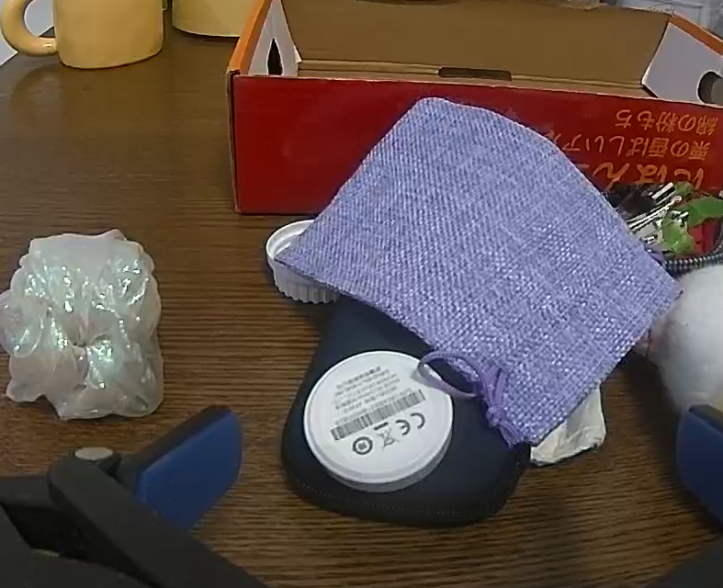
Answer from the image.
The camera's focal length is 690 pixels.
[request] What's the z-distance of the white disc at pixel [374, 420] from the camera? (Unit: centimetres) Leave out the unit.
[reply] 19
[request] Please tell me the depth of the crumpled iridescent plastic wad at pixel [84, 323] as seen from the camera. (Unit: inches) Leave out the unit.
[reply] 8
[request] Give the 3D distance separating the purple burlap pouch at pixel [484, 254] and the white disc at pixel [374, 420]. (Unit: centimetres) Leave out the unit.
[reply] 7
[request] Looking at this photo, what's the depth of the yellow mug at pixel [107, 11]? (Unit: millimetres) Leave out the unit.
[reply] 491
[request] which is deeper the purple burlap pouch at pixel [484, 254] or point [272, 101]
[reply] point [272, 101]
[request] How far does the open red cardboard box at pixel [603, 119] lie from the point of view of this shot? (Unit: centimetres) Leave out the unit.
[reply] 31
